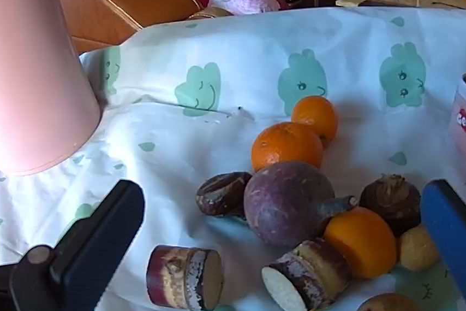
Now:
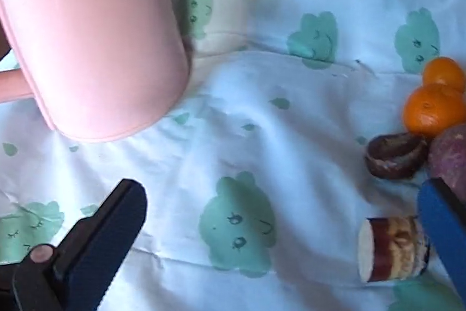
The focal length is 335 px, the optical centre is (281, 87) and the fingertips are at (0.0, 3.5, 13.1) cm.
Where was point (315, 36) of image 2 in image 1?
[199, 86]
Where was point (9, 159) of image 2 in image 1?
out of view
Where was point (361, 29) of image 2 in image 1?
[244, 76]
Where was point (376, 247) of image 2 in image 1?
[149, 269]
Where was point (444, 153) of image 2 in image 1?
[249, 189]
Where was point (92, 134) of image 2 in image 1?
[15, 168]
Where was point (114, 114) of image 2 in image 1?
[28, 153]
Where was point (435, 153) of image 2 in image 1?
[245, 190]
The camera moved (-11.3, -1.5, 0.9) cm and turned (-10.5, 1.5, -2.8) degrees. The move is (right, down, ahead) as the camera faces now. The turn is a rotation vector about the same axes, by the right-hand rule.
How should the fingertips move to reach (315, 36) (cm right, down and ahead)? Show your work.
Match in image 1: (199, 86)
Lens distortion: small
Corrected for the turn = (199, 86) rotated by (10.5, -1.5, 2.8) degrees = (190, 19)
Disparity in x = 190 - 315 = -125 px
Pixels from centre = 190 - 281 = -91 px
Depth = (focal length · move right - pixels from centre · move ahead) / disparity = (335 · (-11.3) - (-91) · 0.9) / (-125) = (-3785.5 - (-81.9)) / (-125) = -3703.6 / (-125) = 29.6 cm
Right of the camera = (x - centre x) · depth / focal length = (315 - 281) · 29.6 / 335 = 3.0 cm
Down from the camera = (y - centre y) · depth / focal length = (36 - 87) · 29.6 / 335 = -4.5 cm
Offset = (right, down, depth) - fingertips = (3.0, -4.5, 29.6) - (0.0, 3.5, 13.1) = (3.0, -8.0, 16.5) cm
Would the fingertips close on that exact spot? no
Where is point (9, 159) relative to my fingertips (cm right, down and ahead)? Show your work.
Match in image 1: out of view, so can't triangulate
Depth by eye ≈ 19.1 cm
Right of the camera ≈ -21.1 cm
Down from the camera ≈ 5.6 cm
Offset = (right, down, depth) - fingertips = (-21.1, 5.6, 19.1) - (0.0, 3.5, 13.1) = (-21.1, 2.1, 6.0) cm
Would the fingertips close on that exact spot? no
